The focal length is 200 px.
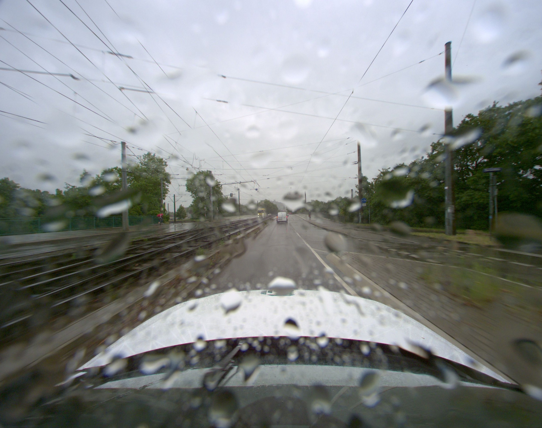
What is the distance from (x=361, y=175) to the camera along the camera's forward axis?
82.5 ft

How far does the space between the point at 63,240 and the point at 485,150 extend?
3111 cm

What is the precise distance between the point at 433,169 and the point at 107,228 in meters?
37.0

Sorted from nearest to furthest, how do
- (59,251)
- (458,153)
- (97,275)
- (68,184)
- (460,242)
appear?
(97,275) → (59,251) → (460,242) → (458,153) → (68,184)

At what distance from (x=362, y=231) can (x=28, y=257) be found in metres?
17.7

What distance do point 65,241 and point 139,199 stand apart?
83.5 feet

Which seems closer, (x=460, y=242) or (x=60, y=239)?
(x=460, y=242)

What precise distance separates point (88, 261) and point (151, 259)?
5.35 feet

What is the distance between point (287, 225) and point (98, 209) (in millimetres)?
23929

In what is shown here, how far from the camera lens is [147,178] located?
4222 cm

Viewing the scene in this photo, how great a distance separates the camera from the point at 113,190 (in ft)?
79.0

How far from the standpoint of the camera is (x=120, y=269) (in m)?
5.42

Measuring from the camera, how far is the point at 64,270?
17.4 feet

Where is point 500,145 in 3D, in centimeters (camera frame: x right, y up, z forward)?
(1629, 476, 1462)

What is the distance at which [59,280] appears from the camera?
4459mm

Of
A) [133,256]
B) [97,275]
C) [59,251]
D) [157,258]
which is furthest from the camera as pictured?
[59,251]

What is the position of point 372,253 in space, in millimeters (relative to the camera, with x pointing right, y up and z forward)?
(3728, -1531, 7730)

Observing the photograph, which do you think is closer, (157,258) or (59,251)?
(157,258)

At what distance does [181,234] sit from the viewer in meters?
15.8

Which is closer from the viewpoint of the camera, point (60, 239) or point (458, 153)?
point (60, 239)

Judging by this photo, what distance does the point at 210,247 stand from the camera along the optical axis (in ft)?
26.2

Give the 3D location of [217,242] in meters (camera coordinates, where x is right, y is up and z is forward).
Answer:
(-3.04, -1.57, 10.71)

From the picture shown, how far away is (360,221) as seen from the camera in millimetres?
26208
